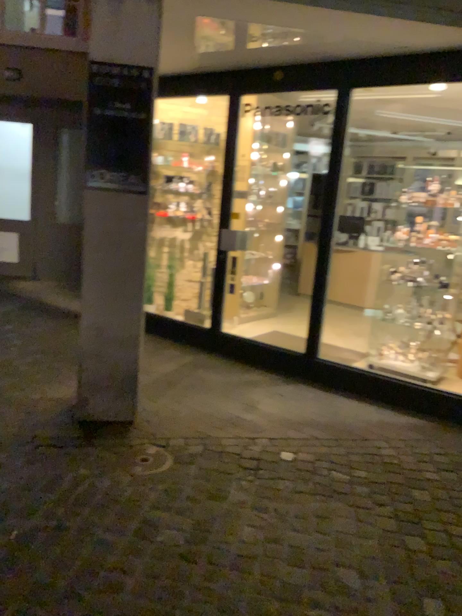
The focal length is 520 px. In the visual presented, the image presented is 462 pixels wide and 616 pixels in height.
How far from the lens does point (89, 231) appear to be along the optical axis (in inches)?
114

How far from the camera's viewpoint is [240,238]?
447 cm

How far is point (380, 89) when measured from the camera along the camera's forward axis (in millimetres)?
3771

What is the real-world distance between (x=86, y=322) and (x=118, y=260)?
41cm

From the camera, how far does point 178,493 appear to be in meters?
2.38

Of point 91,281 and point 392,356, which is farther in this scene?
point 392,356

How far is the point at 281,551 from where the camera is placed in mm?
2061

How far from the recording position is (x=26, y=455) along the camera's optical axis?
2.61 m

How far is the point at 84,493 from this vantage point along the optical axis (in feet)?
7.61

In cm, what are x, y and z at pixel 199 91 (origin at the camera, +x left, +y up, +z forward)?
(26, 179, 439)

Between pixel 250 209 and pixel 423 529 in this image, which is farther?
pixel 250 209

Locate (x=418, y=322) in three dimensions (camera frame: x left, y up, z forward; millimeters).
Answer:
(-1600, -180, 4379)

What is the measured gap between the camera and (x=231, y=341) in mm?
4535

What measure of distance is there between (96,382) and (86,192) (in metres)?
1.10

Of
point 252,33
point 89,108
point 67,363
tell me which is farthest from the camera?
point 67,363

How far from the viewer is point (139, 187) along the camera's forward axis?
2861 millimetres

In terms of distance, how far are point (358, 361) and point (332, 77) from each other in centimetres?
216

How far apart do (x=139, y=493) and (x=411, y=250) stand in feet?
10.2

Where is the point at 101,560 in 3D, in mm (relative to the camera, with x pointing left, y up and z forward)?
(484, -972, 1934)

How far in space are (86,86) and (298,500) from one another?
7.78 ft

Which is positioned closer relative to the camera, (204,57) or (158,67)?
(204,57)

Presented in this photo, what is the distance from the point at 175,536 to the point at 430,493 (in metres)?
1.31

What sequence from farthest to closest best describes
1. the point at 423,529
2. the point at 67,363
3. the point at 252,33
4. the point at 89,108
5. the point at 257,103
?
1. the point at 257,103
2. the point at 67,363
3. the point at 252,33
4. the point at 89,108
5. the point at 423,529
